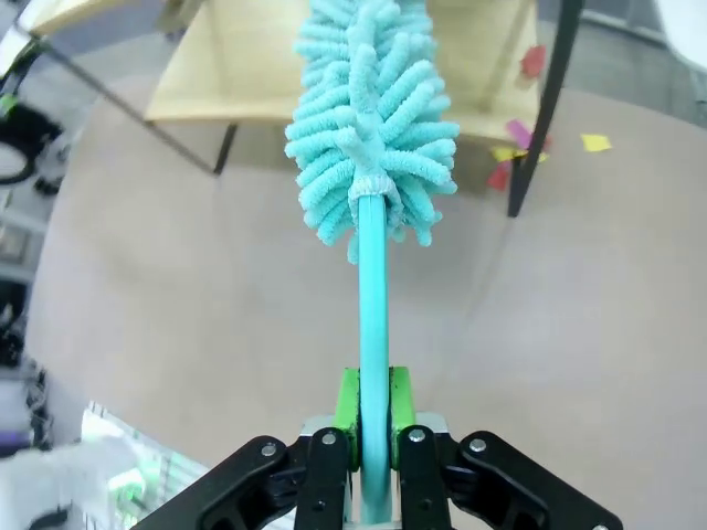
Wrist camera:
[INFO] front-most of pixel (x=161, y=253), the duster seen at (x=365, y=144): the duster seen at (x=365, y=144)
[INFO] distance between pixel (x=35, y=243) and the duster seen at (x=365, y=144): 2513 millimeters
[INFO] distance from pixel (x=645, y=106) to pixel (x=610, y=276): 1389 millimeters
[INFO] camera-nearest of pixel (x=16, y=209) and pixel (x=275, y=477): pixel (x=275, y=477)
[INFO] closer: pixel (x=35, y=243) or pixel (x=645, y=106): pixel (x=645, y=106)
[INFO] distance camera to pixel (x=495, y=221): 432 millimeters
